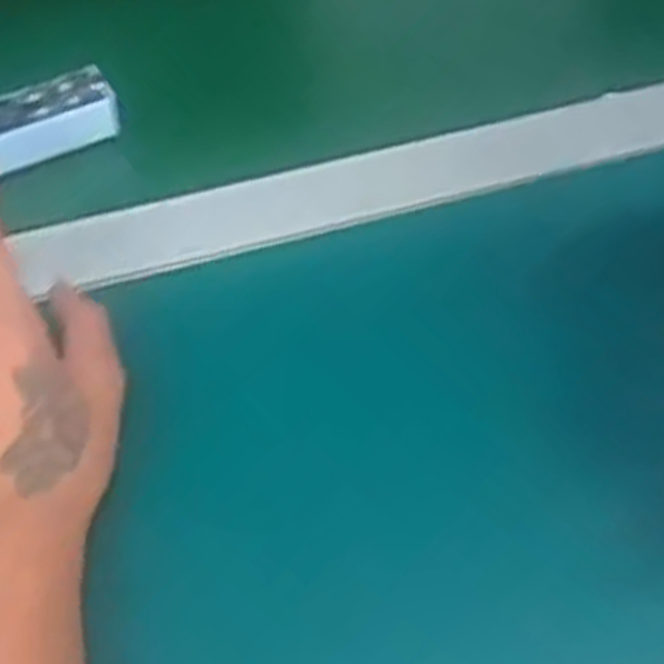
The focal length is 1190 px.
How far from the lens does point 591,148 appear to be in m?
0.600

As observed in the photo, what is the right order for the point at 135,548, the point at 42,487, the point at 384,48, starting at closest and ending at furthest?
the point at 42,487, the point at 135,548, the point at 384,48

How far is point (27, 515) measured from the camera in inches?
17.99

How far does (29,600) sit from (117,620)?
112 millimetres

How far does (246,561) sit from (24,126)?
0.768ft

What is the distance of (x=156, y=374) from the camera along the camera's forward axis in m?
0.579

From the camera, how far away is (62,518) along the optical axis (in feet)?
1.537

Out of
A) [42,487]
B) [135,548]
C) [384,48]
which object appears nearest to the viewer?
[42,487]

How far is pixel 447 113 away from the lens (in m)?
1.332

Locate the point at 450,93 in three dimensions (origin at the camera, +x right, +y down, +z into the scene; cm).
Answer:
(13.1, -26.1, 130.5)

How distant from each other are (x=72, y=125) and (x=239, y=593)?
243mm

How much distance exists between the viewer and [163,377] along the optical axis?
1.896 feet

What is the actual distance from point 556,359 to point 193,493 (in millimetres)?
185

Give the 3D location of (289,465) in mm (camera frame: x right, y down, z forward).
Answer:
(-20, 64, 576)

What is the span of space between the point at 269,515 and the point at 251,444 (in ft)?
0.116

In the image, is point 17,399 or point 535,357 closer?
point 17,399

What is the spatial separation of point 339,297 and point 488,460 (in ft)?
0.359

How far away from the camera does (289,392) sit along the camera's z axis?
0.584 metres

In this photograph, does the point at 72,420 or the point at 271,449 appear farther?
the point at 271,449

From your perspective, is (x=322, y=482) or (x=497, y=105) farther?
(x=497, y=105)

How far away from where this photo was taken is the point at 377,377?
582 millimetres

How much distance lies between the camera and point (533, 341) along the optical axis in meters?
0.576

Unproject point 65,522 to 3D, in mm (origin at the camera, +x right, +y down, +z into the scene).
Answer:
(-102, 73, 469)
